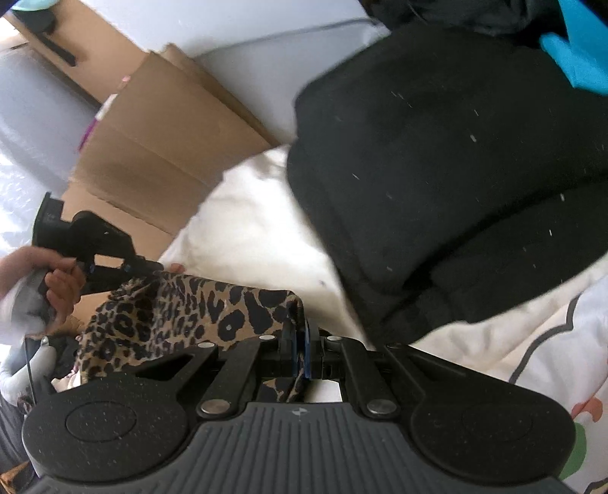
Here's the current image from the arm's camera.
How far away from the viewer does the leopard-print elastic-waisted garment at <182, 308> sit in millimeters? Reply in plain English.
From the look of it, the leopard-print elastic-waisted garment at <182, 308> is 267 mm from the camera.
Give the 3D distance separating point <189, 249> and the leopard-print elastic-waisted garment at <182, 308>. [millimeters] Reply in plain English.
The 3D distance between point <189, 249> and the leopard-print elastic-waisted garment at <182, 308> comes to 92 mm.
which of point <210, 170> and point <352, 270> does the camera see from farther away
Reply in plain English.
Ranking point <210, 170> and point <352, 270> by depth, the farther comes out as point <210, 170>.
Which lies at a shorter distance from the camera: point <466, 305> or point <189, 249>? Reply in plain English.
Looking at point <466, 305> and point <189, 249>, what sits nearer the lens is point <466, 305>.
